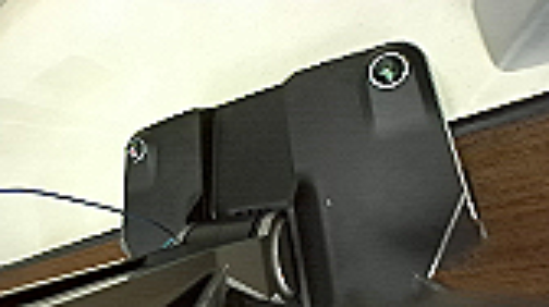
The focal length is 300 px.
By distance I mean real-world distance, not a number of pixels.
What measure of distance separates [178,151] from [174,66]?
18.23 inches

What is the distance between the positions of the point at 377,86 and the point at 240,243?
29.8cm

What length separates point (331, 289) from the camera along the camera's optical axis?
413 millimetres

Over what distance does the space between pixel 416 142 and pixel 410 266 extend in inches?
6.54

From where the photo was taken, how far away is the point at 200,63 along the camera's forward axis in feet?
3.022

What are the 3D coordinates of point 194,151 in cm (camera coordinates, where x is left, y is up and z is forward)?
(15.8, 0.2, 58.8)

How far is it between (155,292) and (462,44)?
71.8cm

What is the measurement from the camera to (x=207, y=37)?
92.4 cm

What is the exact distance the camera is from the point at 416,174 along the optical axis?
0.403 meters

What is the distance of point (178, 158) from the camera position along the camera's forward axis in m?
0.606

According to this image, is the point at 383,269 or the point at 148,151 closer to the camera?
the point at 383,269

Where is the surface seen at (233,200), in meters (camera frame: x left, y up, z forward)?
(0.075, -0.090, 0.555)

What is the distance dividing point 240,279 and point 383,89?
1.077ft

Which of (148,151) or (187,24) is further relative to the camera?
(187,24)

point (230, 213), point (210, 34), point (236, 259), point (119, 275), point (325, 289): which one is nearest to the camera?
point (119, 275)

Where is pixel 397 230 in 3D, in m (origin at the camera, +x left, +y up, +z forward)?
(-0.166, -0.104, 0.398)

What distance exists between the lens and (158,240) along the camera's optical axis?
1.935ft

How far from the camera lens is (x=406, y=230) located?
1.289 ft

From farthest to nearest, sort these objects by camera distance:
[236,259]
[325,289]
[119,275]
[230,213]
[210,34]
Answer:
[210,34] > [230,213] > [325,289] > [236,259] > [119,275]

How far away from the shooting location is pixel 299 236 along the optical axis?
0.420 metres

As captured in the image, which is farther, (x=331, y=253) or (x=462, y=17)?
(x=462, y=17)

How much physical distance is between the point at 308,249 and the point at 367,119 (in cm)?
21.2

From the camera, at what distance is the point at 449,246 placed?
1.219 feet
